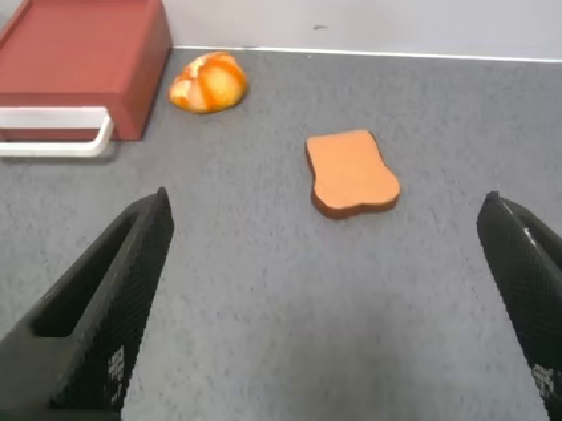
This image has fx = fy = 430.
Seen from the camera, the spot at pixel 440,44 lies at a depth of 64 centimetres.
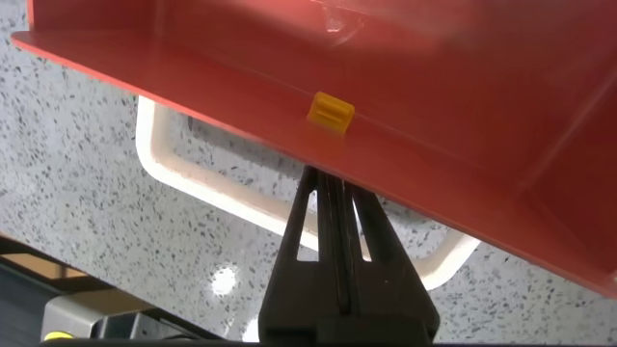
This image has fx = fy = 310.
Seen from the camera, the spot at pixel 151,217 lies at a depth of 20 centimetres.
